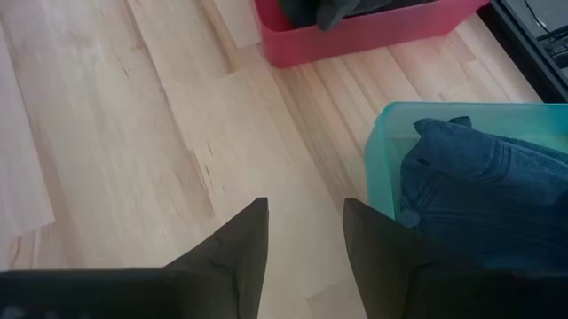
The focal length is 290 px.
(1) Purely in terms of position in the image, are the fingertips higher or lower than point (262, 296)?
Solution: In the image, the fingertips appear higher than point (262, 296).
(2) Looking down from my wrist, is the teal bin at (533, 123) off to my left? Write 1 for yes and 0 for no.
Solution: 0
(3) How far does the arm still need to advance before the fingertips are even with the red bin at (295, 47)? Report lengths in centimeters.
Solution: Something like 21.2 centimeters.
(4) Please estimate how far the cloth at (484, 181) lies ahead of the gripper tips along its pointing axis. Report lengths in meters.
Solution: 0.081 meters more.
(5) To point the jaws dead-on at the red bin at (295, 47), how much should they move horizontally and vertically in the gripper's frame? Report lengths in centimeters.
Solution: It's 0.2 centimeters to the right and 6.2 centimeters up.
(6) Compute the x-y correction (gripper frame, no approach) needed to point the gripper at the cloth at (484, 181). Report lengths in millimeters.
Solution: Aligning the claw with the cloth at (484, 181) in gripper coordinates takes 126 millimeters to the right and 24 millimeters down.
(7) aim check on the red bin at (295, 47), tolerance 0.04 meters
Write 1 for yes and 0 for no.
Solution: 0
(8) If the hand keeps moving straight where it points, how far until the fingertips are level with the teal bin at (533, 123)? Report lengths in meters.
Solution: Estimated 0.180 meters.
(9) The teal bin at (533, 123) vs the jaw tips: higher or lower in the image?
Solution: In the image, the teal bin at (533, 123) appears higher than the jaw tips.
